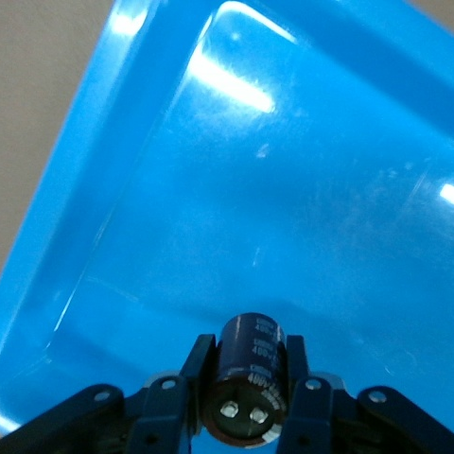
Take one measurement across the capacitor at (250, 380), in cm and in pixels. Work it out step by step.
Real size: about 2.5 cm
Edge pixels: (215, 372), (286, 389)
Size in pixels = sqrt((286 - 215)^2 + (389 - 372)^2) = 73 px
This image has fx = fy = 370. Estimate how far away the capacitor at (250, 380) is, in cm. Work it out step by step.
Distance = focal length * real size / size in pixels = 370 * 2.5 / 73 = 12.7 cm
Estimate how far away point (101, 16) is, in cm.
15.7
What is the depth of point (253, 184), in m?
0.175
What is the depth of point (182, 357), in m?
0.202
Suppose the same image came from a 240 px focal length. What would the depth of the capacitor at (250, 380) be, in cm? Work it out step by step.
Distance = focal length * real size / size in pixels = 240 * 2.5 / 73 = 8.2 cm
